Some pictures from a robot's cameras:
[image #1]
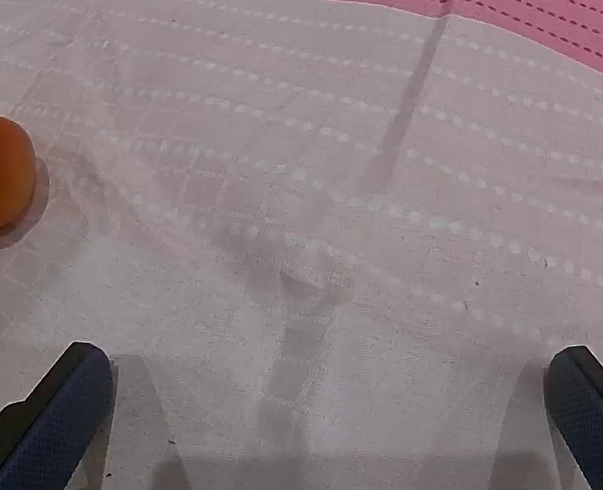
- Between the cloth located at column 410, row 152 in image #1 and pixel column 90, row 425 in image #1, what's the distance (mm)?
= 112
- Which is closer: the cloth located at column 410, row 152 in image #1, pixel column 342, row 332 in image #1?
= pixel column 342, row 332 in image #1
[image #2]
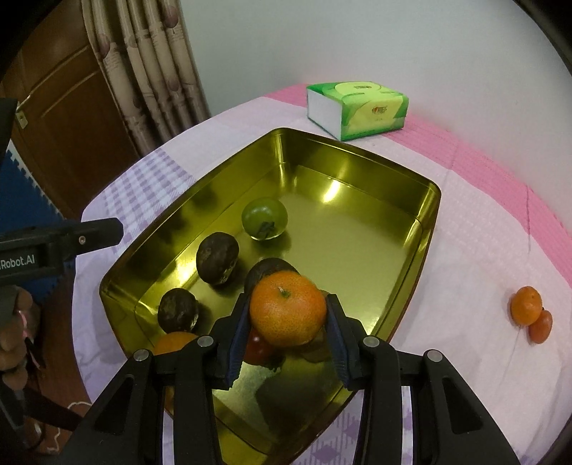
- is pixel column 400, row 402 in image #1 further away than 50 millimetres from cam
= yes
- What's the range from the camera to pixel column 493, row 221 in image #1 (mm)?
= 133
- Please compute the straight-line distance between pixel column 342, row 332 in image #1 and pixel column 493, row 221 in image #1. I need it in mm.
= 52
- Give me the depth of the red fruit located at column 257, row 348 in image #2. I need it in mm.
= 115
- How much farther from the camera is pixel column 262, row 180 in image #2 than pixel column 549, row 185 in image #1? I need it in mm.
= 89
